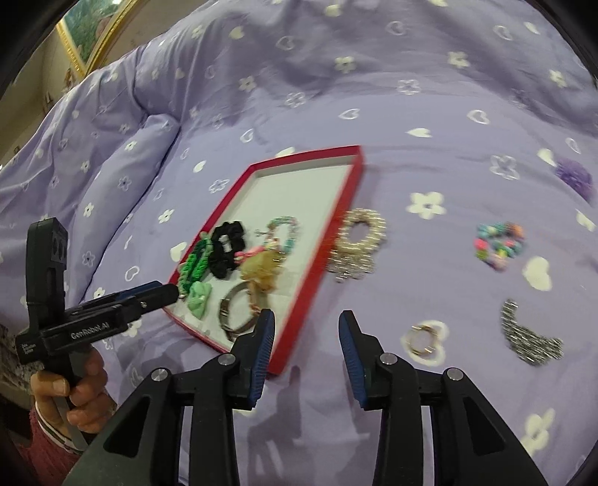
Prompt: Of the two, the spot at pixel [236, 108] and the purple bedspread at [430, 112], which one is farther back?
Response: Farther: the spot at pixel [236, 108]

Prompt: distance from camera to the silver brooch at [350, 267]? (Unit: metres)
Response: 0.213 m.

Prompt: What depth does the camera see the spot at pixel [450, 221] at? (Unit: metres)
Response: Approximately 0.199 m.

